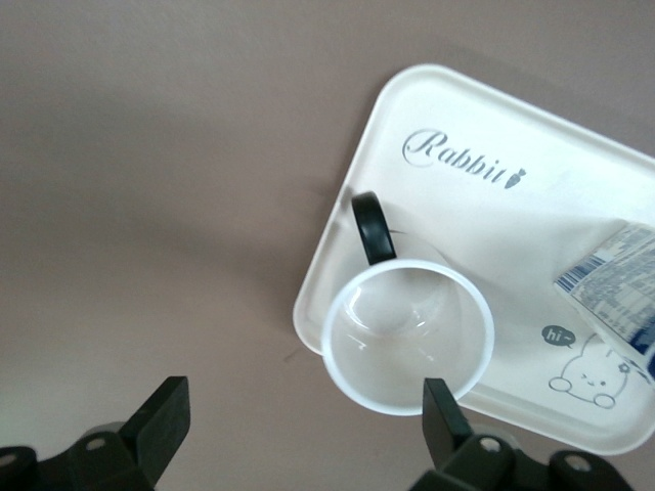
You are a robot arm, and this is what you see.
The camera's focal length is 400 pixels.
[request] If the robot must leave behind whichever item appears nearer the bottom of the photo, which of the cup at [407, 321] or the handle at [369, 217] does it take?
a) the handle
b) the cup
[reply] a) the handle
[request] Moving the tray at [513, 188] which way, left or right, would make it more off-centre in the picture?
a) right
b) left
[reply] a) right
